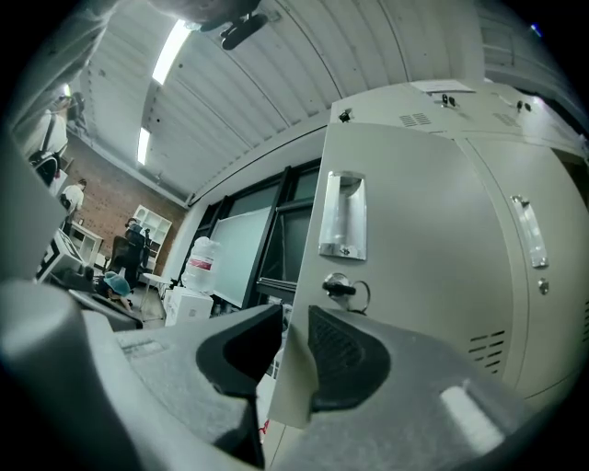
measured depth of point (296, 167) (metres) = 1.81
distance from camera to the lock at (338, 287) (metres) = 0.12
point (224, 298) or point (178, 210) in front = point (224, 298)
less depth (point (212, 180) vs point (311, 118)) = point (311, 118)
greater camera distance (point (170, 258), point (182, 224)) = point (182, 224)
true distance the lock at (338, 287) to point (296, 167) (metres) = 1.97
